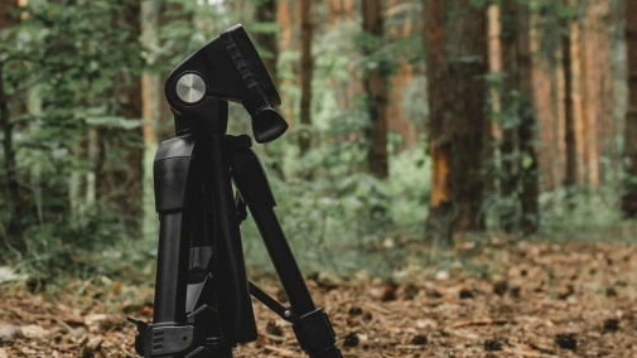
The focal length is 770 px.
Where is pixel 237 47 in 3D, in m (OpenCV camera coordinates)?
(-0.22, -0.36, 2.17)

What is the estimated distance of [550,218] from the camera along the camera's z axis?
39.8 ft

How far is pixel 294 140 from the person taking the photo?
34.9ft

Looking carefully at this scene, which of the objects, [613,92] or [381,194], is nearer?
[381,194]

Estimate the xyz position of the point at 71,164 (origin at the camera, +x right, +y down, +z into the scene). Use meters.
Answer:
(-1.67, -0.10, 5.38)

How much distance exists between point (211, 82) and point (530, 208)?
9.41 meters

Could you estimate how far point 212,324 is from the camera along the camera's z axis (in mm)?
2170

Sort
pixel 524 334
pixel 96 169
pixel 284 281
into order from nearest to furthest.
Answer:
pixel 284 281, pixel 524 334, pixel 96 169

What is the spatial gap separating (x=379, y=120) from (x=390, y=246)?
3.53m

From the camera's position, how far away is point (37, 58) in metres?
5.07

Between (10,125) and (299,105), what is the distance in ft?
33.9

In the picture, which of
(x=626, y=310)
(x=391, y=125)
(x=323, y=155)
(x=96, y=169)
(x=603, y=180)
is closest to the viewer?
(x=626, y=310)

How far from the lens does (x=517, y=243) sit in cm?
817

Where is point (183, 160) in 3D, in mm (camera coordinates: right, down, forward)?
(-356, -48, 2080)

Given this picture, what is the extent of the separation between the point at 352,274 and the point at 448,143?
2.50m

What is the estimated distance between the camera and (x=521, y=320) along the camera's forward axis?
441cm

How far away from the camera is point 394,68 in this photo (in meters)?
8.90

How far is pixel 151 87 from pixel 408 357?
100 ft

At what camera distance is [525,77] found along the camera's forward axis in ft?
44.6

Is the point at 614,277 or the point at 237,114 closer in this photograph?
the point at 614,277

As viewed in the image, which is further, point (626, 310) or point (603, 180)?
point (603, 180)

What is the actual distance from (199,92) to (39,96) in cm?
354

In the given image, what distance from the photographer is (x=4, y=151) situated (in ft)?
17.2
